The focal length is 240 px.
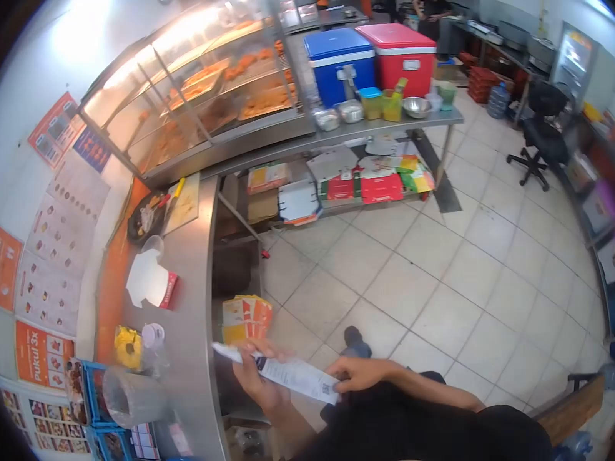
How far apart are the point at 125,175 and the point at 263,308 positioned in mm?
1362

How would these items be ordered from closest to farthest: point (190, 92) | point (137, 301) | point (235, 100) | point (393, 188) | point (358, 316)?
1. point (137, 301)
2. point (190, 92)
3. point (235, 100)
4. point (358, 316)
5. point (393, 188)

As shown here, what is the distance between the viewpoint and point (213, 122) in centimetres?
114.1

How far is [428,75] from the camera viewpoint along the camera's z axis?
0.988m

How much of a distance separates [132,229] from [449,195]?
2366 millimetres

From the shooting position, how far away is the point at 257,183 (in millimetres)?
1941

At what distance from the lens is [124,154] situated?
3.585 ft

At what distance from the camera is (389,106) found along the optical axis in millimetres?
1021

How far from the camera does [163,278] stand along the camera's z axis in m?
0.894

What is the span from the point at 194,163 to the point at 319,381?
1.280 metres

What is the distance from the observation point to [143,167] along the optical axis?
1205 millimetres

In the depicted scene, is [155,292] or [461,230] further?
[461,230]

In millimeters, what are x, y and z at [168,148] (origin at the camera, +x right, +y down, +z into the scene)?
(-902, -526, 1265)

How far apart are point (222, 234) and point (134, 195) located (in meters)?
0.877

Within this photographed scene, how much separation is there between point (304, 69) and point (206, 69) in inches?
24.82

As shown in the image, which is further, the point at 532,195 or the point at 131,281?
the point at 532,195

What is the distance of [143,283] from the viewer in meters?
0.882

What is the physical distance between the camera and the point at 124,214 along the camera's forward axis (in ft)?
3.951

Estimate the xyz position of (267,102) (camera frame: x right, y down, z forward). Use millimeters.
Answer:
(-217, -652, 1074)

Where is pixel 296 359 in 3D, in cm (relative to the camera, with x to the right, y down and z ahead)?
(-8.8, 84.6, 139.3)

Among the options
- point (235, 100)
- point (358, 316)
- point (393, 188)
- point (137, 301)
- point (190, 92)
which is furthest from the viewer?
point (393, 188)

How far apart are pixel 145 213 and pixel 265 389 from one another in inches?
51.26

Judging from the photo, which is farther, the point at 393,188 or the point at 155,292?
the point at 393,188
